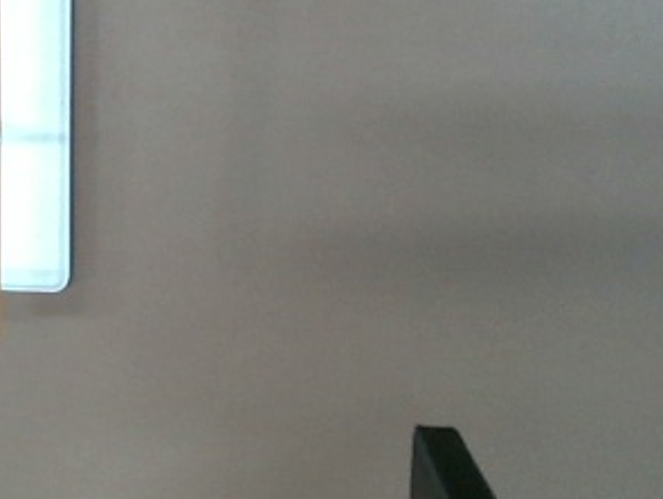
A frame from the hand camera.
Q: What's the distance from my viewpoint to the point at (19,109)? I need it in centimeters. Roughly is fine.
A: About 55 centimeters.
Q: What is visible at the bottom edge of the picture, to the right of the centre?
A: A dark, tapered piece, probably a gripper finger
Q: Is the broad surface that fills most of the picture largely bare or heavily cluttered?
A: Largely bare
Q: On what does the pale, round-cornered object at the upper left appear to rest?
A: A plain greyish-brown surface
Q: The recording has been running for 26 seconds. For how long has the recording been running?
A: The recording has been running for 26 seconds.
